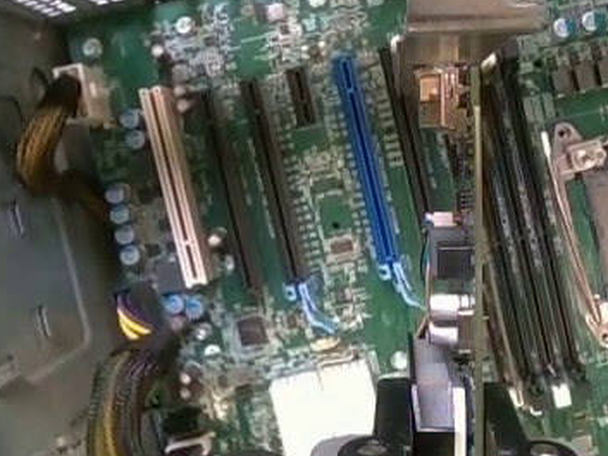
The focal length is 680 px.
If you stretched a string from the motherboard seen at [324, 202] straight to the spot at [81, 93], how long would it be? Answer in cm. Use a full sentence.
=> Going straight from the motherboard seen at [324, 202] to the spot at [81, 93] covers 10.8 centimeters.
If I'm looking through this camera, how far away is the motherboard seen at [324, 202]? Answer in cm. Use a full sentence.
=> The estimated depth of the motherboard seen at [324, 202] from the camera is 30.0 centimeters.
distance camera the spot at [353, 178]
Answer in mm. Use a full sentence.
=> The distance between the lens and the spot at [353, 178] is 298 millimeters.
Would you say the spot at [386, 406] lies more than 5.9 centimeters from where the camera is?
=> yep
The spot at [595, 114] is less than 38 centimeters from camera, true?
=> yep
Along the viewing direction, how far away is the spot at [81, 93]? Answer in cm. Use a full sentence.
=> Looking through the camera, the spot at [81, 93] is about 28.1 centimeters away.
